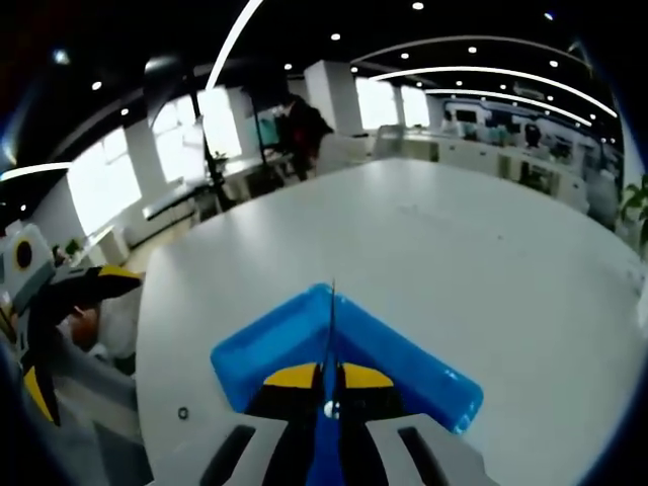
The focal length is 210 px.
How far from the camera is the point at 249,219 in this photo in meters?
0.540

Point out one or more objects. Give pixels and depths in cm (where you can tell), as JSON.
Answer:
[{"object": "container", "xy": [274, 345], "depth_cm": 18.5}, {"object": "tweezers", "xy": [331, 324]}]

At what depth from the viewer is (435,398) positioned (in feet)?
0.388

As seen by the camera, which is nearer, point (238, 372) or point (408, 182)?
point (238, 372)

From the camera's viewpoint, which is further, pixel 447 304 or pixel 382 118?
pixel 382 118

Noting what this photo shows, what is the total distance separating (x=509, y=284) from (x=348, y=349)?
236mm

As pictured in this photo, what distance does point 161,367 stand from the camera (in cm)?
18.6

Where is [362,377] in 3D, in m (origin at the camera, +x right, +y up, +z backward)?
(0.016, -0.052, -0.084)

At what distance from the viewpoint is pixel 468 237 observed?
31.8 centimetres

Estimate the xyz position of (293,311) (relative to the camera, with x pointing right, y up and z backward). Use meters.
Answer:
(-0.030, -0.047, -0.187)

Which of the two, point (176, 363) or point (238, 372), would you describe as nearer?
point (238, 372)

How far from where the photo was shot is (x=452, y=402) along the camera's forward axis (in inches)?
4.07

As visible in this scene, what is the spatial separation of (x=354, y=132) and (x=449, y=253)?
12.115ft

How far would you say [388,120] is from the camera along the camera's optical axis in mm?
3966

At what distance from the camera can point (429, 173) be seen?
68.5 cm

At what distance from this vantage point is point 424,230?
14.08 inches

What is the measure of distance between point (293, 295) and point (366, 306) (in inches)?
3.73

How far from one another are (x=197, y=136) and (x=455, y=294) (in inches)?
32.54
